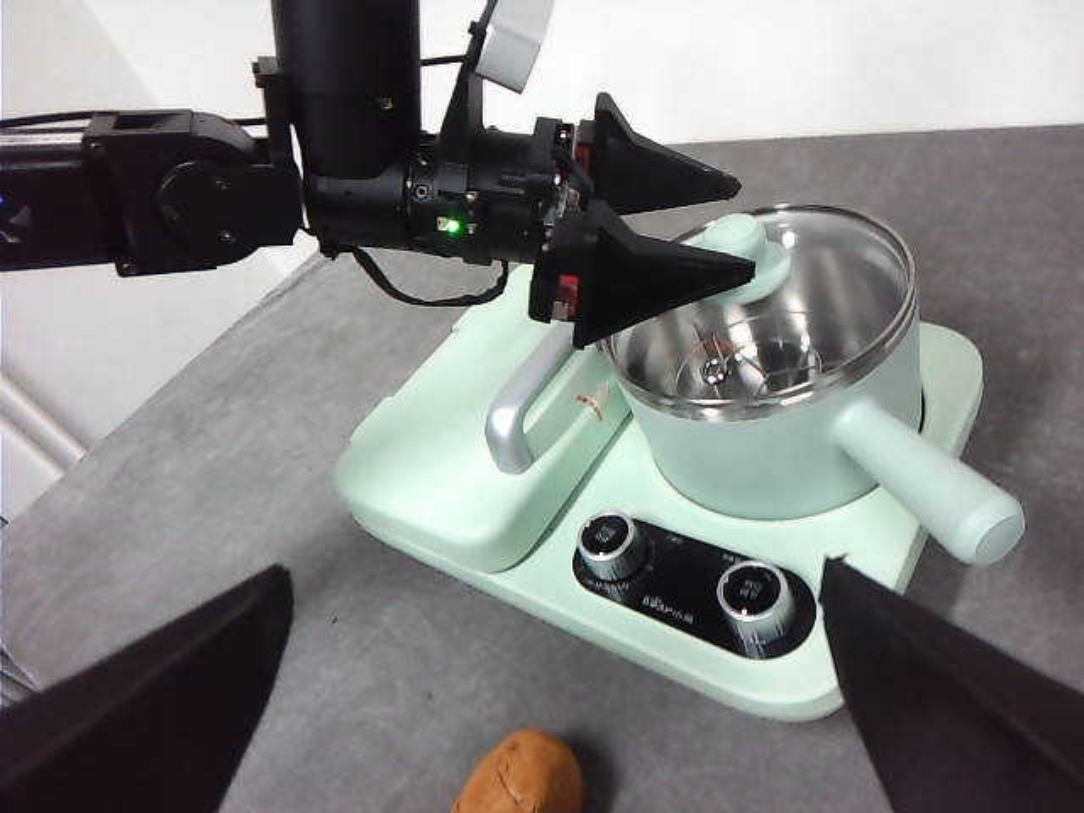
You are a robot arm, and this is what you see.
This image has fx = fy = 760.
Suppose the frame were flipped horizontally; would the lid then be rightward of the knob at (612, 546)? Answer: no
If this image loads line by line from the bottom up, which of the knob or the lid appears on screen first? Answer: the knob
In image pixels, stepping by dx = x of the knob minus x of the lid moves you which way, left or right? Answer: left
